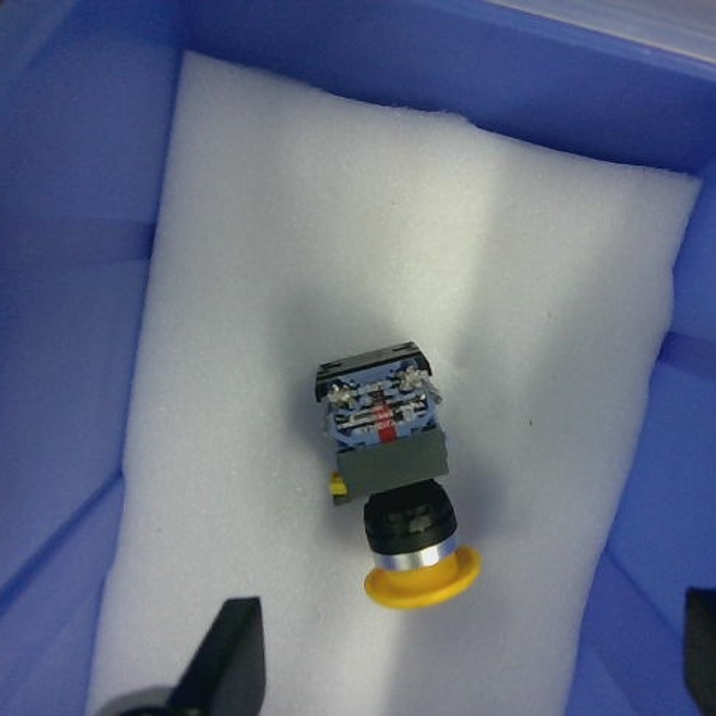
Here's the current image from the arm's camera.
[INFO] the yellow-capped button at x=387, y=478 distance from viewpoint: 20.7 cm.
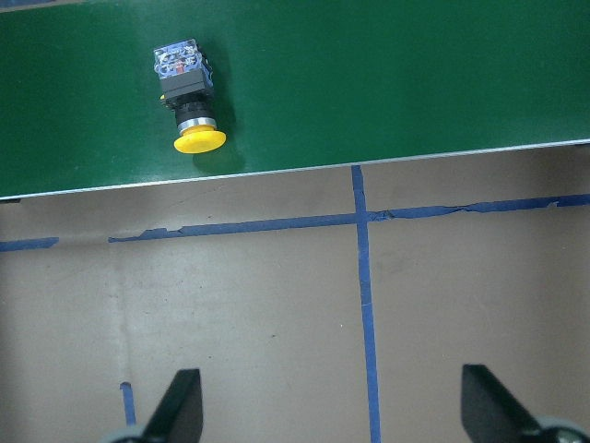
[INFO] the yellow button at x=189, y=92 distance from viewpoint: 31.1 cm.
